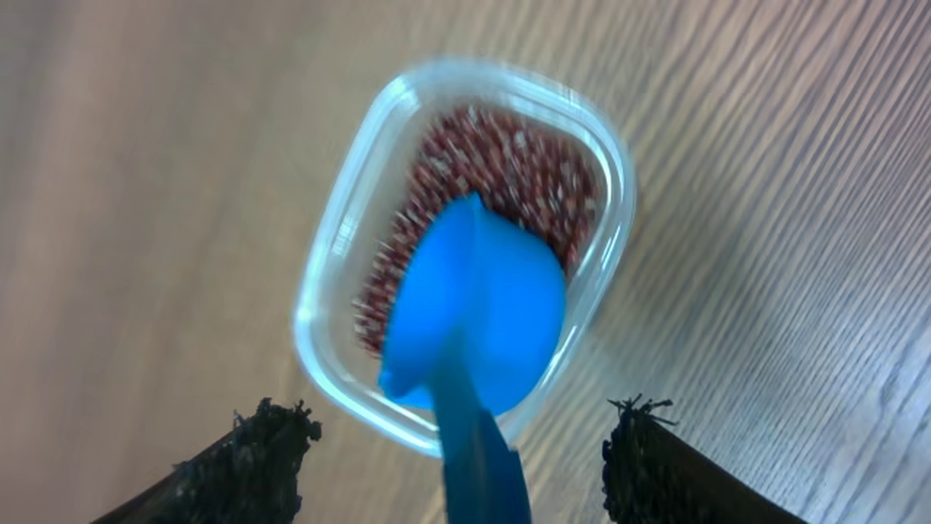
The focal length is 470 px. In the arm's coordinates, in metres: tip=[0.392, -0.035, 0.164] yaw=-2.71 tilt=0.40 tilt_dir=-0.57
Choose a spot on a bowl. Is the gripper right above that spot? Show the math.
Bowl: pixel (451, 82)
Going straight down, the gripper lands at: (531, 296)
Error right in the image ~ -0.027 m
Error up in the image ~ 0.096 m
Image right, in the arm's axes = (cos(yaw), sin(yaw)) = (cos(-2.71), sin(-2.71)) = (-0.908, -0.418)
Image up, in the arm's axes = (-sin(yaw), cos(yaw)) = (0.418, -0.908)
Move = error right * image right + error up * image up = -0.027 * (-0.908, -0.418) + 0.096 * (0.418, -0.908) = (0.065, -0.076) m
Goal = tip + move = (0.392, -0.035) + (0.065, -0.076) = (0.457, -0.111) m
Distance to move = sqrt(0.065**2 + (-0.076)**2) = 0.100 m
Lined up (within 0.02 m)? 0.100 >= 0.02, so no
